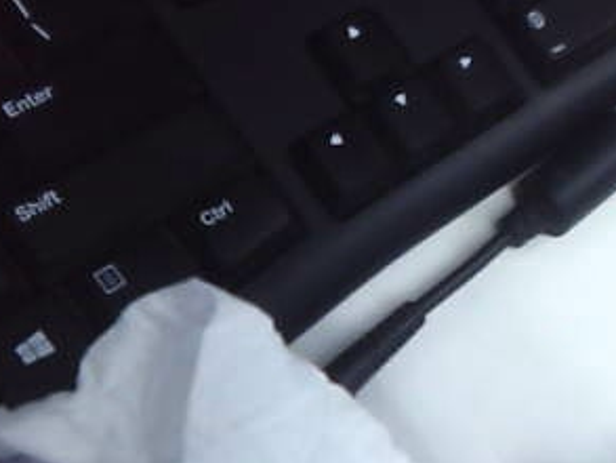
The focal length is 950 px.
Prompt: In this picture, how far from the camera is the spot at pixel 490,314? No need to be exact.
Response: About 22 centimetres

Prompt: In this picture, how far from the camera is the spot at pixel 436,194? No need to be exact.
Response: About 21 centimetres

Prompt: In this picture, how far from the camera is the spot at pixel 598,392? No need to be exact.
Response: About 21 centimetres

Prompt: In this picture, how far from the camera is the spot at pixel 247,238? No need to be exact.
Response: About 19 centimetres

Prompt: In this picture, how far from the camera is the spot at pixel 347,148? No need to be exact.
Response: About 20 centimetres

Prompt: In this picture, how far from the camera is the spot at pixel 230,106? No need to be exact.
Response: About 20 centimetres

